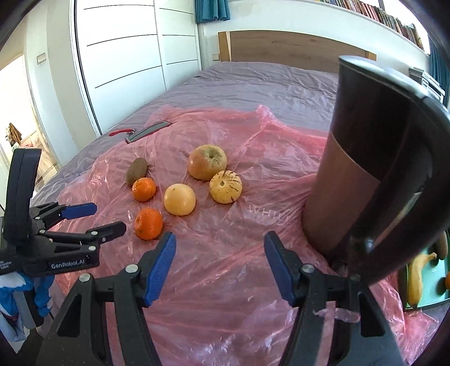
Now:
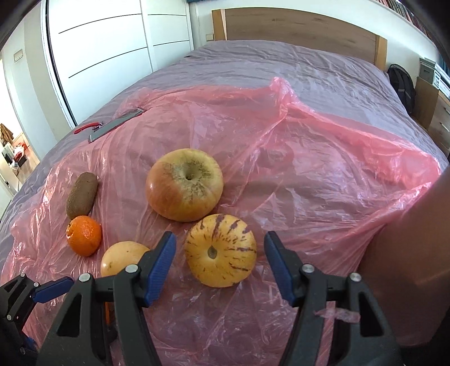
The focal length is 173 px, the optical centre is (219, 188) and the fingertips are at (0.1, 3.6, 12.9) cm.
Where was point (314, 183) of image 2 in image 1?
[273, 162]
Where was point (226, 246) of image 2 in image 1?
[228, 179]
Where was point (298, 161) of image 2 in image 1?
[267, 152]
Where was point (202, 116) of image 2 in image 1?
[214, 129]
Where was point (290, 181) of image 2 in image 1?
[261, 161]
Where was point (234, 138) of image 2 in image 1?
[232, 142]
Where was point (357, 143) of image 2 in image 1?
[309, 143]
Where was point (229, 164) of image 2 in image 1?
[230, 154]
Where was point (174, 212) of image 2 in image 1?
[203, 172]
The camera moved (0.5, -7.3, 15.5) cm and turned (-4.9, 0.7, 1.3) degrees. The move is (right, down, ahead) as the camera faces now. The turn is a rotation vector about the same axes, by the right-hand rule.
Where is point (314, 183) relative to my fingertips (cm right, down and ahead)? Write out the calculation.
Match in image 1: (273, 162)
Lens distortion: too large to triangulate
Depth ≈ 15.0 cm
Right of the camera ≈ 9.2 cm
Down from the camera ≈ -0.5 cm
Offset = (right, down, depth) - fingertips = (9.2, -0.5, 15.0) - (0.1, 3.6, 12.9) = (9.1, -4.1, 2.1) cm
Between the fingers? no
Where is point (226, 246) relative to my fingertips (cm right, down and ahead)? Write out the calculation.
Match in image 1: (228, 179)
Lens distortion: small
With the camera's turn undone = (228, 179) rotated by (4.9, -0.7, -1.3) degrees = (226, 164)
Disparity in y = 164 - 246 = -82 px
Pixels from centre = 164 - 188 = -24 px
Depth = (focal length × move down - pixels from centre × move ahead) / disparity = (173 × (-7.3) - (-24) × 15.5) / (-82) = (-1262.9 - (-372)) / (-82) = -890.9 / (-82) = 10.9 cm
Right of the camera ≈ 0.4 cm
Down from the camera ≈ 3.8 cm
Offset = (right, down, depth) - fingertips = (0.4, 3.8, 10.9) - (0.1, 3.6, 12.9) = (0.3, 0.2, -2.0) cm
Between the fingers? yes
